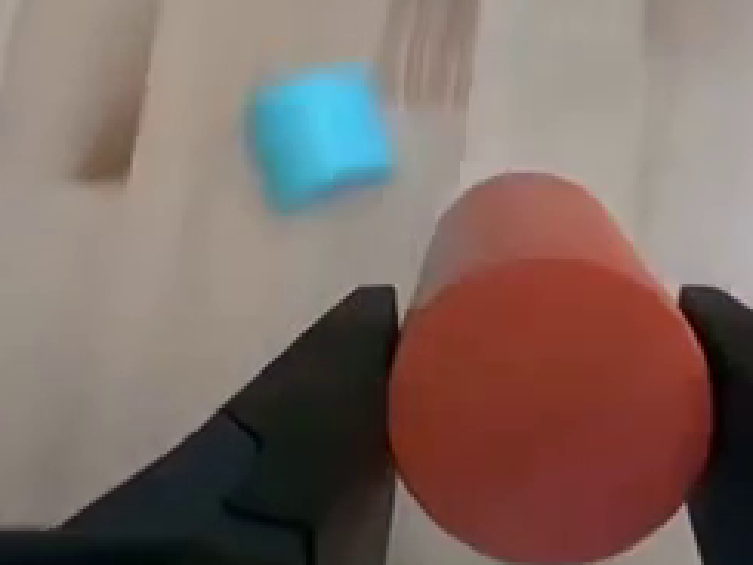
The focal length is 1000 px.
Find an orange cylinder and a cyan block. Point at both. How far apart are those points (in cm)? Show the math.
Orange cylinder: at (547, 384), depth ≈ 8.4 cm
Cyan block: at (322, 143), depth ≈ 26.0 cm
Gap in the image plane ≈ 4.5 cm
Depth gap = 26.0 − 8.4 = 17.6 cm
Straight-line distance = √(gap in the image plane² + depth gap²) = √(4.5² + 17.6²) = 18.2 cm
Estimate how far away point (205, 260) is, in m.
0.28
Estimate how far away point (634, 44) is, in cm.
27.1
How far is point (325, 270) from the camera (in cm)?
27.0
